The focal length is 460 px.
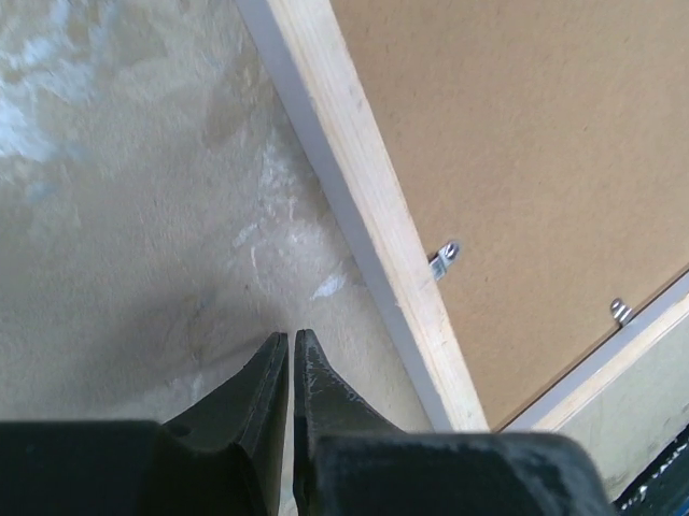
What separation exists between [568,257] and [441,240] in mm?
69

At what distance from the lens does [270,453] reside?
0.085 metres

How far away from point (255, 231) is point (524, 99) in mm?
105

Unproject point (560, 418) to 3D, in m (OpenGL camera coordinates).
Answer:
(0.098, -0.074, -0.215)

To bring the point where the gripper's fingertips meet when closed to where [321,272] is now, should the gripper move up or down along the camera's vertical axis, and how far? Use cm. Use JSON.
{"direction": "up", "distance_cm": 2.2}

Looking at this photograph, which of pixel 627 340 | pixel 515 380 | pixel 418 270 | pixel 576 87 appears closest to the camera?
pixel 418 270

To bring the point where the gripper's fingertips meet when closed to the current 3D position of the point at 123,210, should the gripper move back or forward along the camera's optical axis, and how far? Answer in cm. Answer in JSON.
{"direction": "back", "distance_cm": 2.6}

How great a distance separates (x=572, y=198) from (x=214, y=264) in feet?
0.469

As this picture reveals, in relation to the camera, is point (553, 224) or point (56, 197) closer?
point (56, 197)

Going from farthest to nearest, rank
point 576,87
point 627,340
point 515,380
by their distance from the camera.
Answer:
point 627,340
point 515,380
point 576,87

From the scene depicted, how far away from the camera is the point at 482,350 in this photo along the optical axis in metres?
0.192

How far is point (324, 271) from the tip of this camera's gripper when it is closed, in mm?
25

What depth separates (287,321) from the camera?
0.507ft

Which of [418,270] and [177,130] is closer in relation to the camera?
[177,130]

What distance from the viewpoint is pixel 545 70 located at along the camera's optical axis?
0.543 feet

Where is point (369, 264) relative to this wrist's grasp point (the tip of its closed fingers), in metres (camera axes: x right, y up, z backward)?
(0.024, 0.024, -0.004)

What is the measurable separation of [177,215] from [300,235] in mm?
39

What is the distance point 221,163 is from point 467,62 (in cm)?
8.5

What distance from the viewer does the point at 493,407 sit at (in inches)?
8.09

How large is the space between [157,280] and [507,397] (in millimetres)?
158

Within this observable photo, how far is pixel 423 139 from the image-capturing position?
151mm

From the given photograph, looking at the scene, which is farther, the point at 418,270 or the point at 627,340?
the point at 627,340

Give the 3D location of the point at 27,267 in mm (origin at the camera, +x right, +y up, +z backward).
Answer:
(-82, -2, -114)

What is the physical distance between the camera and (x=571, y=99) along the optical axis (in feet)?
0.574

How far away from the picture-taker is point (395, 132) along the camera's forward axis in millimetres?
146

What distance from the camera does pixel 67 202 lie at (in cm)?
11.4

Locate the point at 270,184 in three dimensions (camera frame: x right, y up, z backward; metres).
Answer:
(-0.022, 0.022, -0.138)
